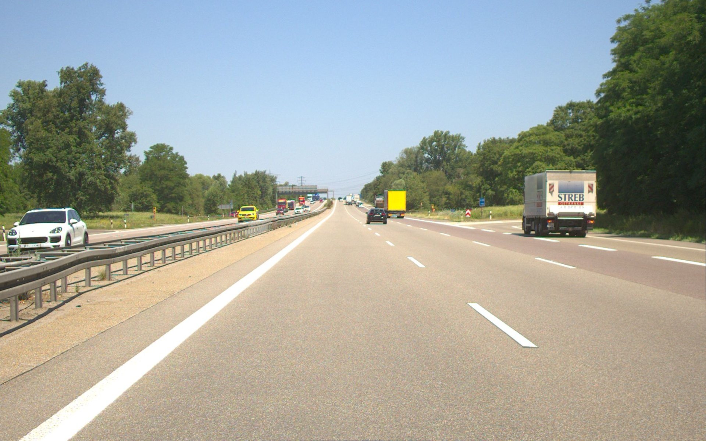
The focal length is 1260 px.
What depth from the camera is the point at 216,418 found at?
8953mm

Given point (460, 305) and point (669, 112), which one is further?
point (669, 112)

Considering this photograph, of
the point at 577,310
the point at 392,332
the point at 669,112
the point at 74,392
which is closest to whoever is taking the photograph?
the point at 74,392

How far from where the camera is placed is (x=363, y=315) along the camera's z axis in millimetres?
17523

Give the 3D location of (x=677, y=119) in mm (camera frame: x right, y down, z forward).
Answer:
(19160, -5590, 73900)

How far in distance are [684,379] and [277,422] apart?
4.20 meters

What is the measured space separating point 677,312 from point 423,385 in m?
8.71

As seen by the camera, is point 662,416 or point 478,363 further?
point 478,363

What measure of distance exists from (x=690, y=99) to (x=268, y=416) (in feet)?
227

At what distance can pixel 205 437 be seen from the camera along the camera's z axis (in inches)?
325

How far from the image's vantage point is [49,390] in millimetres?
10397

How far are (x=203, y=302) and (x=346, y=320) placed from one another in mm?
3591

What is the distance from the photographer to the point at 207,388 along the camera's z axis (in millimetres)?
10450

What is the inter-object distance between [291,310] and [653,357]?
6575 millimetres

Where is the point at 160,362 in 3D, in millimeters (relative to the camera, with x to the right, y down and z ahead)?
(-1899, 1447, 12563)

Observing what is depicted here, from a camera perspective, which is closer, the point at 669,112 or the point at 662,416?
the point at 662,416

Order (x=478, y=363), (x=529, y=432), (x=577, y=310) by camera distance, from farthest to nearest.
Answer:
(x=577, y=310) → (x=478, y=363) → (x=529, y=432)

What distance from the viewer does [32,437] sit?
8.23 meters

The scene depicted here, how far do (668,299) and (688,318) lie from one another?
3606 mm

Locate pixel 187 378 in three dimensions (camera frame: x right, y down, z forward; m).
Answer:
(-1.44, 1.42, 11.13)

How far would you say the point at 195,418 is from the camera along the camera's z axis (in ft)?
29.4

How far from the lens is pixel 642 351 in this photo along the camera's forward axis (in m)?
13.4

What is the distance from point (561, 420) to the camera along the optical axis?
9049 mm
